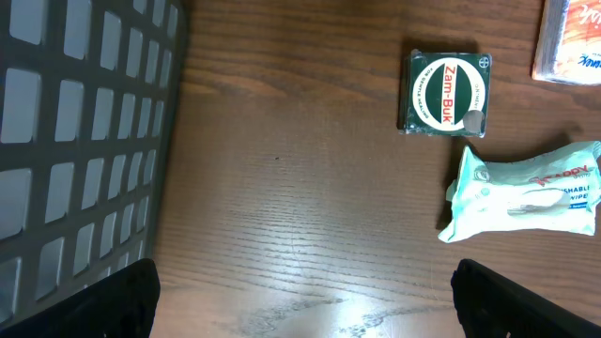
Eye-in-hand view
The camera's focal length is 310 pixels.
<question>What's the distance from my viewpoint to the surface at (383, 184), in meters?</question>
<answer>approximately 0.27 meters</answer>
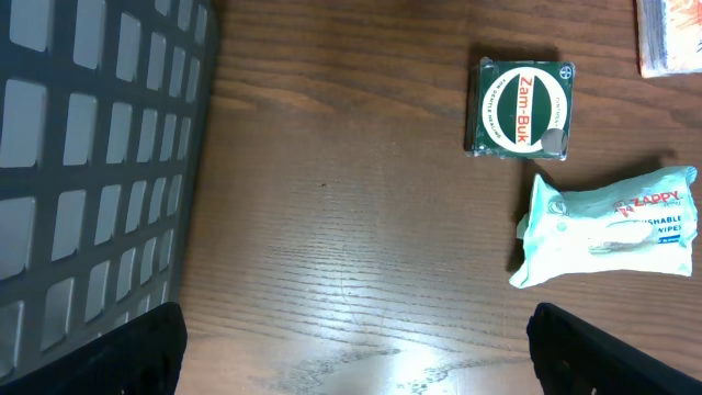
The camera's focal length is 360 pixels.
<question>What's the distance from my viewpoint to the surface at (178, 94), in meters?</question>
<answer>approximately 0.21 meters</answer>
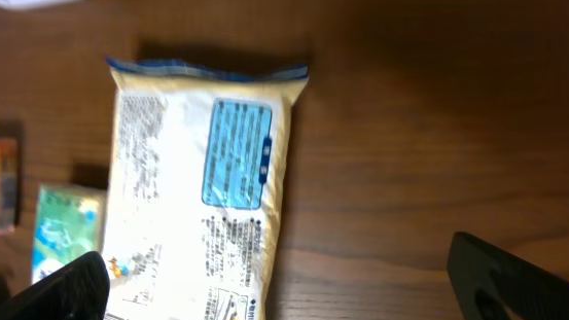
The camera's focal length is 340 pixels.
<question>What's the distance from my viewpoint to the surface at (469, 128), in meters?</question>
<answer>approximately 0.21 meters</answer>
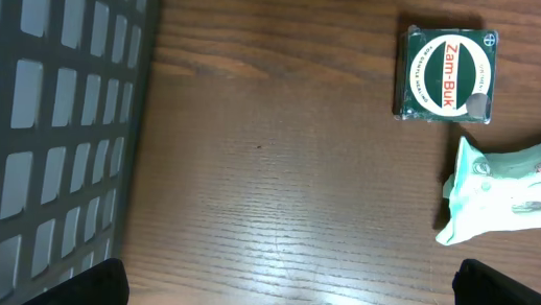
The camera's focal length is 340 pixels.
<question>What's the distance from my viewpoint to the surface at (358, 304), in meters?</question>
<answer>approximately 0.27 meters</answer>
